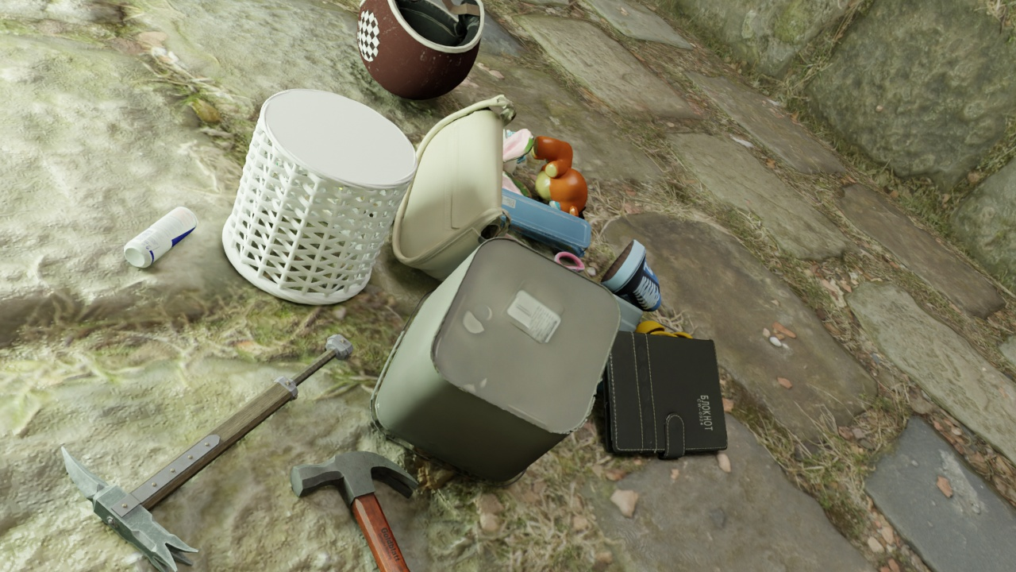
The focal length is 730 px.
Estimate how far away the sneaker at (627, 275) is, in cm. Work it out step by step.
Edges: (610, 265), (660, 305)
Actual size across the line of sight ≈ 9.8 cm
Apparent size = √((660 - 610)² + (305 - 265)²) = 64 px
Depth = focal length · actual size / apparent size = 730 · 9.8 / 64 = 111.8 cm
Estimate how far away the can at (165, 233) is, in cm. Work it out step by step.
Edges: (127, 261), (193, 213)
Actual size across the line of sight ≈ 9.4 cm
Apparent size = √((193 - 127)² + (261 - 213)²) = 82 px
Depth = focal length · actual size / apparent size = 730 · 9.4 / 82 = 83.7 cm
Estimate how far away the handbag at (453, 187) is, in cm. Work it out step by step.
Edges: (497, 95), (441, 280)
Actual size across the line of sight ≈ 26.9 cm
Apparent size = √((497 - 441)² + (280 - 95)²) = 193 px
Depth = focal length · actual size / apparent size = 730 · 26.9 / 193 = 101.7 cm
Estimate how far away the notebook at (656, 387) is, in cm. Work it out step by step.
Edges: (663, 335), (663, 459)
Actual size across the line of sight ≈ 16.9 cm
Apparent size = 459 - 335 = 124 px
Depth = focal length · actual size / apparent size = 730 · 16.9 / 124 = 99.5 cm
